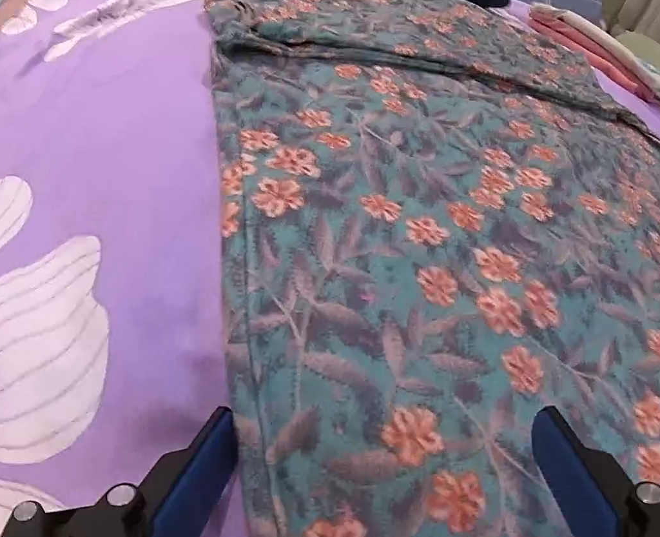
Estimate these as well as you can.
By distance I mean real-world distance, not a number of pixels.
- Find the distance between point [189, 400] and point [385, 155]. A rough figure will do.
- Approximately 140 mm
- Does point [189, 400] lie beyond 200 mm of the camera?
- No
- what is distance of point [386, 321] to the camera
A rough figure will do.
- Approximately 130 mm
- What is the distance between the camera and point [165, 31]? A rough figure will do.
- Approximately 275 mm
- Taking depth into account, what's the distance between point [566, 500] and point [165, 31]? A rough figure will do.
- Approximately 386 mm
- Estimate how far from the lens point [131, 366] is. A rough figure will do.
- Approximately 110 mm
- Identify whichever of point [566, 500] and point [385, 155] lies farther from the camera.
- Point [385, 155]
